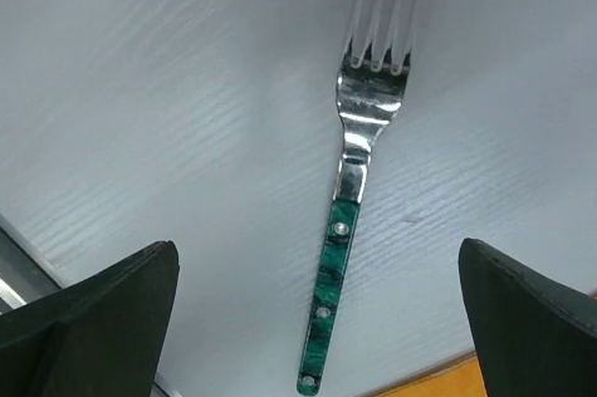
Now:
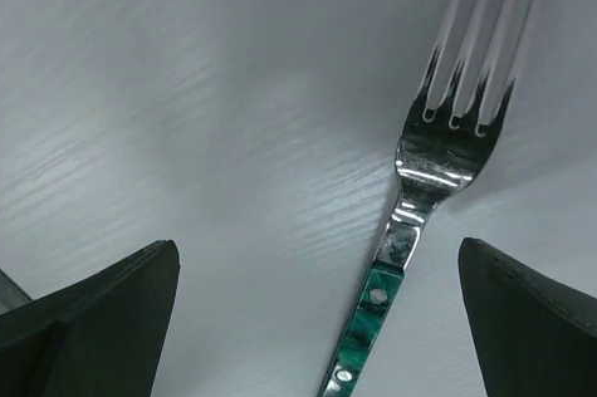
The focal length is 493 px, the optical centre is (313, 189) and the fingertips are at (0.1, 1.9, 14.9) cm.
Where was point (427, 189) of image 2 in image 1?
[365, 126]
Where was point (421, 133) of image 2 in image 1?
[352, 77]
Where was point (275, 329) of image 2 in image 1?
[262, 274]
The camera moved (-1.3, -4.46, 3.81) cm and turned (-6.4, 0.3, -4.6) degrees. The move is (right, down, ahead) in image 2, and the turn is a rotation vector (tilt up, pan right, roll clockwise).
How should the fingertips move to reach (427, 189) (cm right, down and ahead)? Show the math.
Same point in image 1: (365, 126)
Lens distortion: small
Corrected for the turn = (365, 126) rotated by (6.4, -0.3, 4.6) degrees = (371, 74)
Parallax in y = 74 - 189 = -115 px
Pixels from centre = 74 - 189 = -115 px
Depth = (focal length × move down - pixels from centre × move ahead) / parallax = (493 × (-4.46) - (-115) × 3.81) / (-115) = (-2198.78 - (-438.15)) / (-115) = -1760.63 / (-115) = 15.3 cm
Right of the camera = (x - centre x) × depth / focal length = (427 - 313) × 15.3 / 493 = 3.5 cm
Down from the camera = (y - centre y) × depth / focal length = (189 - 189) × 15.3 / 493 = 0.0 cm
Offset = (right, down, depth) - fingertips = (3.5, 0.0, 15.3) - (0.1, 1.9, 14.9) = (3.4, -1.9, 0.4) cm
Would closing now pinch that exact spot? no
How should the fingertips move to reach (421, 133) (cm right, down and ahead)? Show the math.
Same point in image 1: (352, 77)
Lens distortion: small
Corrected for the turn = (352, 77) rotated by (6.4, -0.3, 4.6) degrees = (362, 21)
Parallax in y = 21 - 133 = -112 px
Pixels from centre = 21 - 189 = -168 px
Depth = (focal length × move down - pixels from centre × move ahead) / parallax = (493 × (-4.46) - (-168) × 3.81) / (-112) = (-2198.78 - (-640.08)) / (-112) = -1558.7 / (-112) = 13.9 cm
Right of the camera = (x - centre x) × depth / focal length = (421 - 313) × 13.9 / 493 = 3.0 cm
Down from the camera = (y - centre y) × depth / focal length = (133 - 189) × 13.9 / 493 = -1.6 cm
Offset = (right, down, depth) - fingertips = (3.0, -1.6, 13.9) - (0.1, 1.9, 14.9) = (2.9, -3.5, -1.0) cm
Would closing now pinch that exact spot? no
